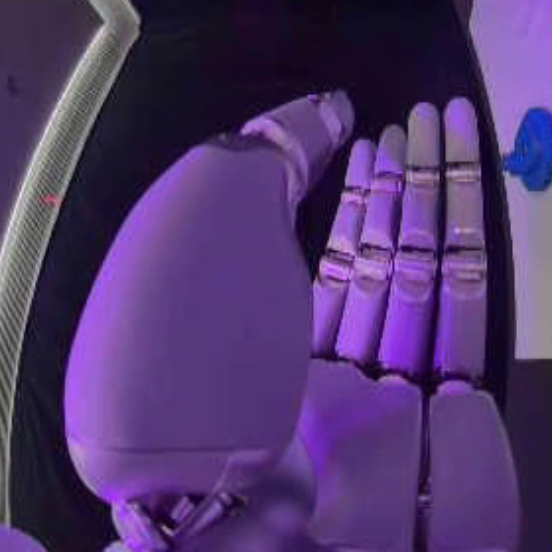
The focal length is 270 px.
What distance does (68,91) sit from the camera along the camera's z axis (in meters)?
1.130

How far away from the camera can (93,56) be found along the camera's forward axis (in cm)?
117.9

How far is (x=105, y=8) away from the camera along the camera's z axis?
1125 mm

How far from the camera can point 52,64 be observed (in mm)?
1002

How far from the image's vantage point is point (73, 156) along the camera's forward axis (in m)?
1.272
